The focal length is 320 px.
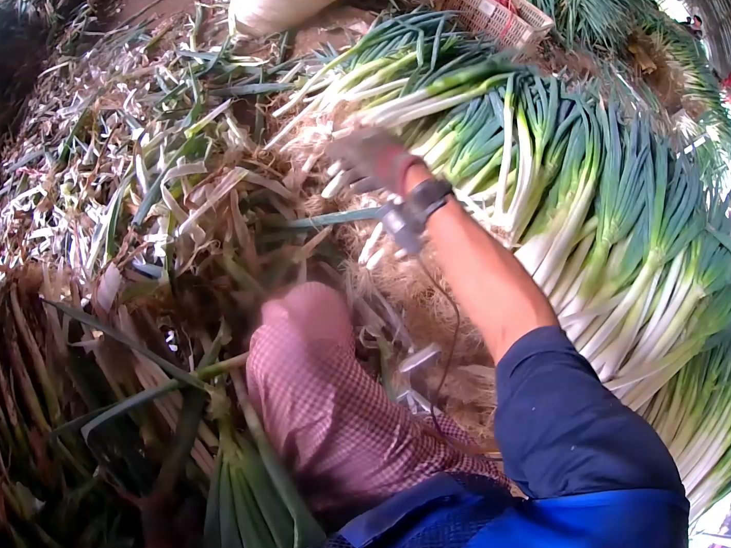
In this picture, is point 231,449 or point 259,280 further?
point 259,280

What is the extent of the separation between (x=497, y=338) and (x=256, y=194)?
68.7 centimetres

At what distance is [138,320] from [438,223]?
0.517 m

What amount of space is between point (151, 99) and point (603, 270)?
139.2cm

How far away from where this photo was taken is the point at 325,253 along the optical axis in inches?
31.90

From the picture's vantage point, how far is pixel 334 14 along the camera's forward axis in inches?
39.64

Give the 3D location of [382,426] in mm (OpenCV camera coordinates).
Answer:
(22, 199, 376)

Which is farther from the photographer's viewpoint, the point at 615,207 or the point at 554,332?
the point at 615,207

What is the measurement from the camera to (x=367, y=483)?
0.364 metres

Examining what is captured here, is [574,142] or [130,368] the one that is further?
[574,142]

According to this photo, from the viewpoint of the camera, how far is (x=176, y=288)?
601 mm

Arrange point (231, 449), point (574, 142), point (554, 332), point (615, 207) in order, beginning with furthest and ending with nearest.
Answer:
point (574, 142) > point (615, 207) > point (231, 449) > point (554, 332)

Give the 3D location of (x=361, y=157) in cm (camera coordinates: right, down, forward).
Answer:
(-0.4, -14.2, 36.8)

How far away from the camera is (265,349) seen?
34.7 centimetres

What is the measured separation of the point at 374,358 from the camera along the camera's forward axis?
81.5 cm

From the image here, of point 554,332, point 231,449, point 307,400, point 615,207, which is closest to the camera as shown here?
point 554,332

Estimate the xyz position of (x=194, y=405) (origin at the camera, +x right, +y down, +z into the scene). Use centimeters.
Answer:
(-28.6, 22.2, 44.1)

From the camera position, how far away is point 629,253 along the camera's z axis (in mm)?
494

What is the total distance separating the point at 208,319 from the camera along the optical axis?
650mm

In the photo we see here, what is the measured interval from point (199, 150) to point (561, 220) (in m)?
0.886

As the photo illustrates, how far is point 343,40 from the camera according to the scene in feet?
3.425

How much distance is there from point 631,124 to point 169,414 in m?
1.214

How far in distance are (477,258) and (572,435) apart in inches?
7.43
